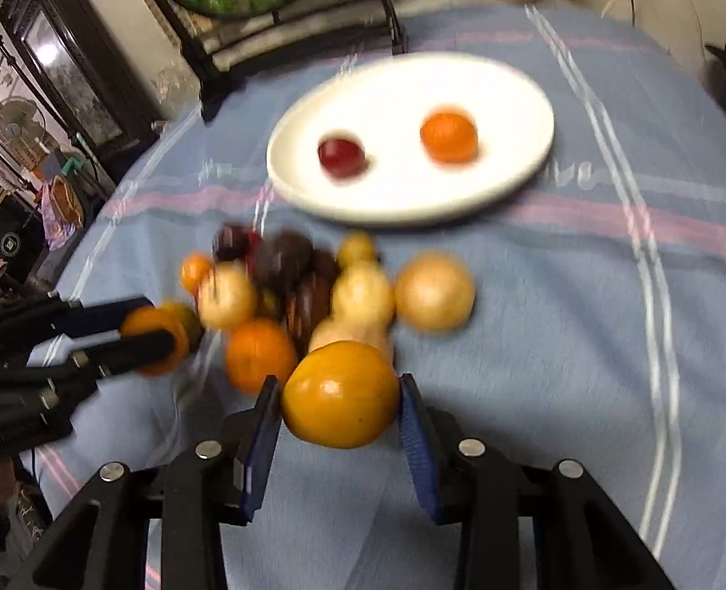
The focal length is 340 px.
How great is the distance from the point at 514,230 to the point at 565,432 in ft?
0.43

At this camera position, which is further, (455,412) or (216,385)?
(216,385)

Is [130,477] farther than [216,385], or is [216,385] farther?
[216,385]

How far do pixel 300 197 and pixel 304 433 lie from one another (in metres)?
0.18

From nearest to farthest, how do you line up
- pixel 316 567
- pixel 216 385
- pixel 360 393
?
pixel 360 393 < pixel 316 567 < pixel 216 385

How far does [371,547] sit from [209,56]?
2.250ft

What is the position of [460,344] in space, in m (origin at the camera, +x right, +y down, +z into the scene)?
(0.055, 0.027, 0.184)

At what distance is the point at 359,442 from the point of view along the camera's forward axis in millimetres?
103

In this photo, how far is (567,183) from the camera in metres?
0.21

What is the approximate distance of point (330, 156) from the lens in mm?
253

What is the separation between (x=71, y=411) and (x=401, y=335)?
6.78 inches

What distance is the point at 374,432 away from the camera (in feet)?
0.34

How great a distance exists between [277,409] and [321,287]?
0.341ft

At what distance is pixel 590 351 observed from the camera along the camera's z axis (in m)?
0.15

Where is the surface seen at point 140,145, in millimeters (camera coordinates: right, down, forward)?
(-1052, -725, 1264)

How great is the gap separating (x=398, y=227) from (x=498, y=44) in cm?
33.7

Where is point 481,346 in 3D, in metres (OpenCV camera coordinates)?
(0.065, 0.028, 0.179)

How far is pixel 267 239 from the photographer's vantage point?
211 mm

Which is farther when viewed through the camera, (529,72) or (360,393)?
(529,72)

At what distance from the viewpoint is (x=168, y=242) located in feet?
1.06

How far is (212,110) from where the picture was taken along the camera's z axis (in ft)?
1.60

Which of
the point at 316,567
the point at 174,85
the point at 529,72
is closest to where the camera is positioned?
the point at 316,567

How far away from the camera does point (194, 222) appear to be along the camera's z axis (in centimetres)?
32.5
